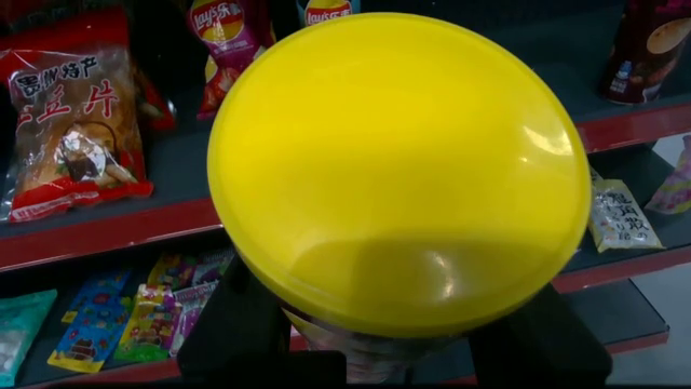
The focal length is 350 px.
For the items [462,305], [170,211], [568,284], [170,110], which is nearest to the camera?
[462,305]

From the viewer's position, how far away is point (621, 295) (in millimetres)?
1114

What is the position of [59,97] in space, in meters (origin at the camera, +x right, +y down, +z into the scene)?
(-0.357, -0.131, 0.428)

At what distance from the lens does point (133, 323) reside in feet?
2.459

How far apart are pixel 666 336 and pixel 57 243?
148.5 centimetres

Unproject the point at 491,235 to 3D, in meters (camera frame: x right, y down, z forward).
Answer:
(0.025, 0.006, 0.061)

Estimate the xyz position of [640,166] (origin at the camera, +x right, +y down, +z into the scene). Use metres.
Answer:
(0.741, -0.094, 0.890)

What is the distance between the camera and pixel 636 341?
1042 mm

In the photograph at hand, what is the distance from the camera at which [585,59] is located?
52.6 cm

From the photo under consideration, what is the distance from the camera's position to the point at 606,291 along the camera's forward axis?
111.9cm

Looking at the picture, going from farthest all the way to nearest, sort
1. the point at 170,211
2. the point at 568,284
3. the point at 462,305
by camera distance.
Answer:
the point at 568,284 → the point at 170,211 → the point at 462,305

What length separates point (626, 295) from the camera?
1.113 m

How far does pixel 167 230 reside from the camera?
0.415 m

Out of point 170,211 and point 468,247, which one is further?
point 170,211

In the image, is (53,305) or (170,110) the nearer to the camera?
(170,110)

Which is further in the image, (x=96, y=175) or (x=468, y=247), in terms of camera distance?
(x=96, y=175)

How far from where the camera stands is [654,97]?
1.432 ft

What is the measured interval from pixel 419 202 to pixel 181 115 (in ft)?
1.887

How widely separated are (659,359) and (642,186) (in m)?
0.585

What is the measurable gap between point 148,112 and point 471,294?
1.907 ft

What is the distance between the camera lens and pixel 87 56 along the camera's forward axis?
1.454 feet

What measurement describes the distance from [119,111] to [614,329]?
1.339 meters
